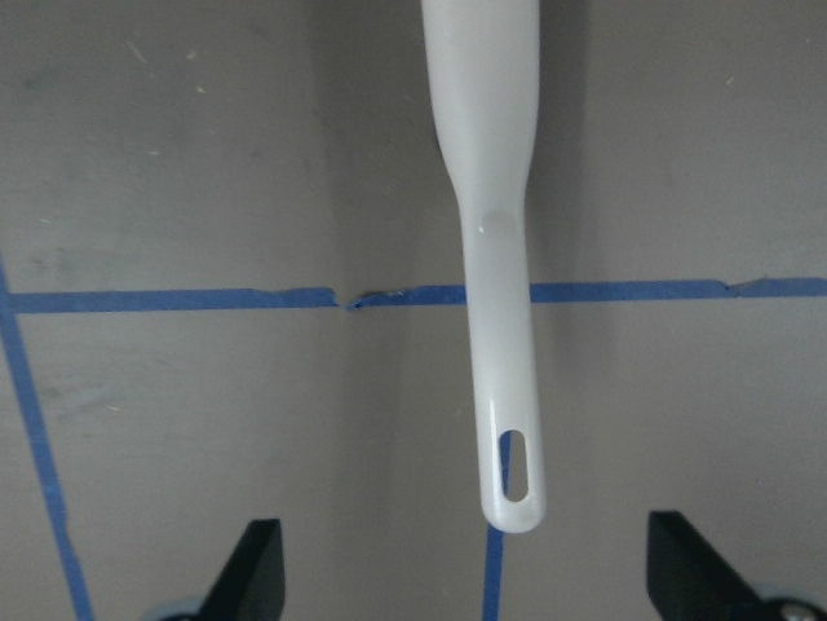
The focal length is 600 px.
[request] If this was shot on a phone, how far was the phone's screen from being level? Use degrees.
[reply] 21
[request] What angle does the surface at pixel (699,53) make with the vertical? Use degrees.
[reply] 90
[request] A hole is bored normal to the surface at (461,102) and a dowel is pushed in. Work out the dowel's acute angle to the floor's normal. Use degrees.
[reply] 16
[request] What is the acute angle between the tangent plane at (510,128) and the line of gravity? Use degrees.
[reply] 83
